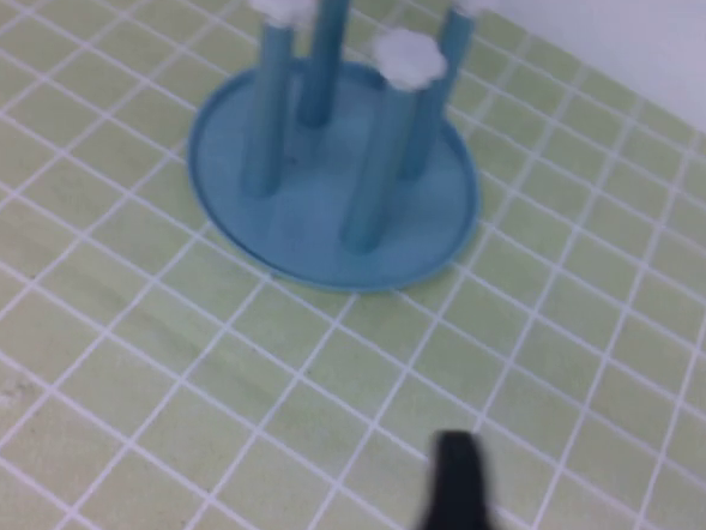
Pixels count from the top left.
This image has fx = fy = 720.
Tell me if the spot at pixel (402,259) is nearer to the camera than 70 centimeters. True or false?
true
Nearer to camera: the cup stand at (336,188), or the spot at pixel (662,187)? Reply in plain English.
That's the cup stand at (336,188).
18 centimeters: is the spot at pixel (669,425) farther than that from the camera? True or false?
true
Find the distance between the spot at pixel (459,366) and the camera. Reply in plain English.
42.2 centimeters, roughly.
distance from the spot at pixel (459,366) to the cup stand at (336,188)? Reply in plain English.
About 13.8 centimeters.
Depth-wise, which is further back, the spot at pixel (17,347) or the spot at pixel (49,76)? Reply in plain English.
The spot at pixel (49,76) is the farther one.
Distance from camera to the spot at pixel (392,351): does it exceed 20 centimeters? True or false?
true
